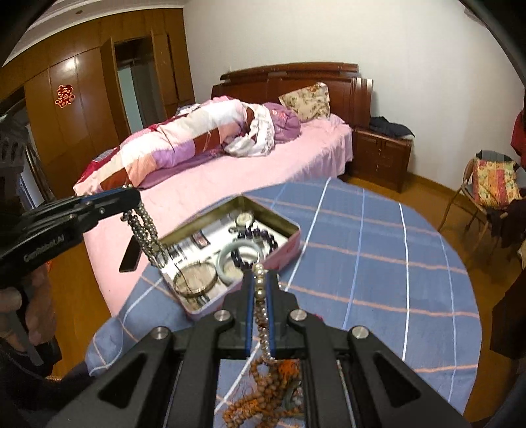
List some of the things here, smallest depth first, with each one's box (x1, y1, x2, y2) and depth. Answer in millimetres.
1. gold bangle: [172, 261, 218, 299]; 285 mm
2. black bead bracelet: [230, 227, 278, 270]; 341 mm
3. black smartphone: [119, 235, 141, 273]; 517 mm
4. brown wooden nightstand: [346, 128, 412, 193]; 1371 mm
5. floral pillow: [279, 82, 330, 122]; 1456 mm

